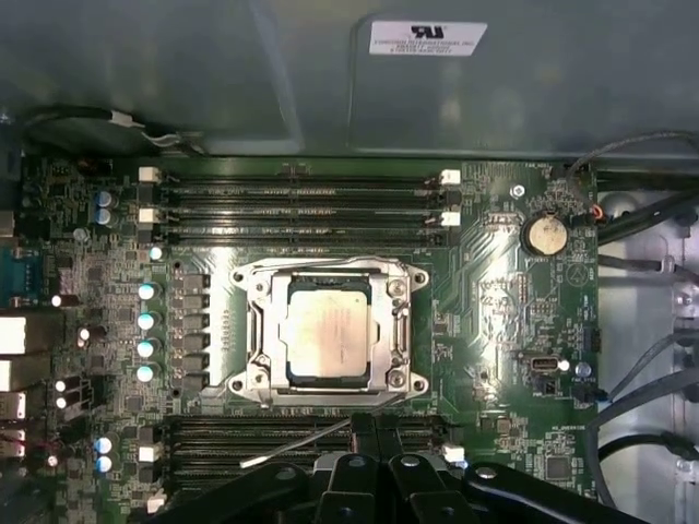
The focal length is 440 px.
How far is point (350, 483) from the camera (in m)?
0.10
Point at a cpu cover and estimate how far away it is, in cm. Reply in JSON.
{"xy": [394, 328], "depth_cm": 22.0}
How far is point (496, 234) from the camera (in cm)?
22.8
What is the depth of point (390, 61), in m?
0.13
